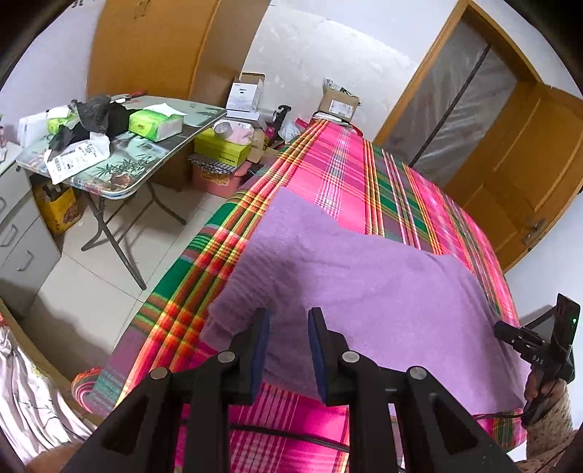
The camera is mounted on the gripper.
pixel of the folding table	(153, 160)
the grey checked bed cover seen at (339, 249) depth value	Grey checked bed cover not found.
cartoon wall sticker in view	False.
pixel of the pink plaid cover	(349, 170)
the surface at (267, 281) z distance from camera	157 millimetres.
measured distance the surface at (235, 126) to the surface at (383, 234)	1095 millimetres.
the surface at (274, 378) distance from the green tissue box seen at (155, 123)	571 millimetres.
